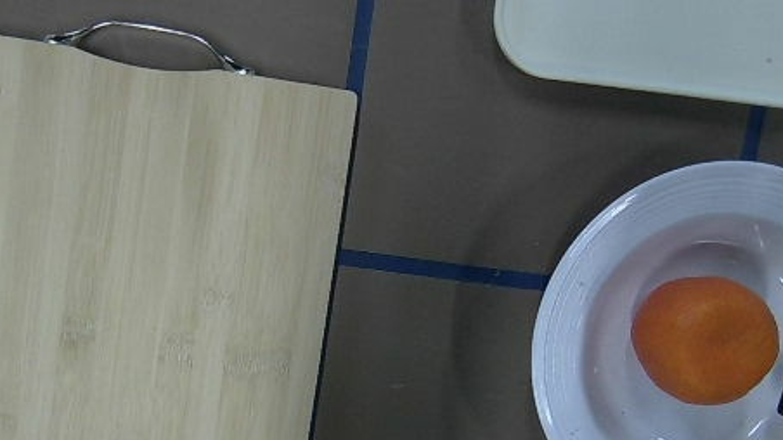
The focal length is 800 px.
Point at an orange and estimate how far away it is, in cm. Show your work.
Location: (704, 331)
Edge pixels: (705, 278), (705, 404)
Size in the image = 404 − 278 = 126 px
Actual size ≈ 7.0 cm
Depth = focal length × actual size ÷ size in the image = 800 × 7.0 ÷ 126 = 44.4 cm
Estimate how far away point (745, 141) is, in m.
0.48
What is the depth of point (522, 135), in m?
0.48
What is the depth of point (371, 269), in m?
0.48
